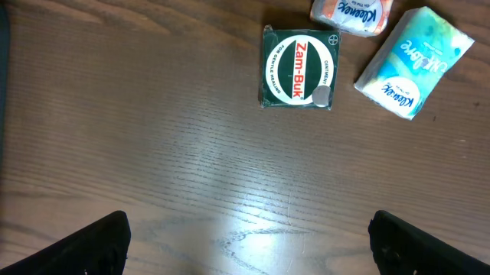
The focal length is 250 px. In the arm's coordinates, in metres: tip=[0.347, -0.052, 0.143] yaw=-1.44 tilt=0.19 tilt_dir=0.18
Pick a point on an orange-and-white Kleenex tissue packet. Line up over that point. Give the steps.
Orange-and-white Kleenex tissue packet: pixel (357, 16)
Spot straight below the gripper: (247, 132)
Offset right in the picture ≈ 0.082 m
Offset up in the picture ≈ 0.098 m
Picture right, in the arm's axes = (cos(yaw), sin(yaw)) = (cos(-1.44), sin(-1.44)) = (0.130, -0.991)
Picture up, in the arm's axes = (-sin(yaw), cos(yaw)) = (0.991, 0.130)
Move = offset right × picture right + offset up × picture up = 0.082 × (0.130, -0.991) + 0.098 × (0.991, 0.130) = (0.108, -0.069) m
Target = tip + move = (0.347, -0.052) + (0.108, -0.069) = (0.455, -0.121) m
Distance to move = √(0.108² + (-0.069)²) = 0.128 m
Already lined up (within 0.02 m)? 0.128 ≥ 0.02, so no
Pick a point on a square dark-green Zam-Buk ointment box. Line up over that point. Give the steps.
Square dark-green Zam-Buk ointment box: pixel (300, 62)
Spot straight below the gripper: (247, 132)
Offset right in the picture ≈ 0.042 m
Offset up in the picture ≈ 0.065 m
Picture right, in the arm's axes = (cos(yaw), sin(yaw)) = (cos(-1.44), sin(-1.44)) = (0.130, -0.991)
Picture up, in the arm's axes = (-sin(yaw), cos(yaw)) = (0.991, 0.130)
Move = offset right × picture right + offset up × picture up = 0.042 × (0.130, -0.991) + 0.065 × (0.991, 0.130) = (0.070, -0.033) m
Target = tip + move = (0.347, -0.052) + (0.070, -0.033) = (0.417, -0.085) m
Distance to move = √(0.070² + (-0.033)²) = 0.077 m
Already lined up (within 0.02 m)? 0.077 ≥ 0.02, so no
